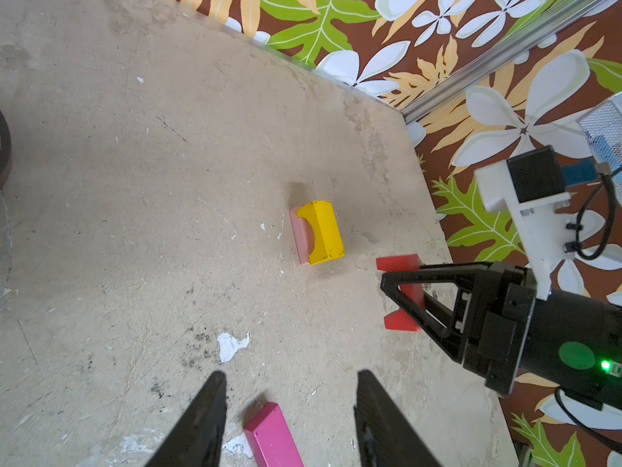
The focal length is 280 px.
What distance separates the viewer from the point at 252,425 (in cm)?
21.8

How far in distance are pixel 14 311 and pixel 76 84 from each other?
0.512 ft

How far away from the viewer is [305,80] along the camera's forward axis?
16.68 inches

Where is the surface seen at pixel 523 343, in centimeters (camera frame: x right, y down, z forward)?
(13.5, 6.6, 19.2)

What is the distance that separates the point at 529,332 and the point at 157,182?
0.284 metres

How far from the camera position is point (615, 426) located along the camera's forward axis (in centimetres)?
53.6

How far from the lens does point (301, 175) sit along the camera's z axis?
355mm

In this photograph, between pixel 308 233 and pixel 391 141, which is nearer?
pixel 308 233

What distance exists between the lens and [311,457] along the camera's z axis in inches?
10.09

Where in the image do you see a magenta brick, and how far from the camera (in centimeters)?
(274,444), 21.9 centimeters

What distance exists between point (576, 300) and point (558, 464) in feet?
2.088

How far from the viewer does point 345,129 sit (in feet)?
1.532

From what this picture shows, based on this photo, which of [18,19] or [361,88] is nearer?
[18,19]

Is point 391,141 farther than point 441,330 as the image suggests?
Yes

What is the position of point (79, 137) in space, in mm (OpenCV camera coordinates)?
(-168, -65, 192)

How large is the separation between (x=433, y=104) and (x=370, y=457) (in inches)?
29.80

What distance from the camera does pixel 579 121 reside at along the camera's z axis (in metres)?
0.451

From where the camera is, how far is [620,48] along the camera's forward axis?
50.8cm
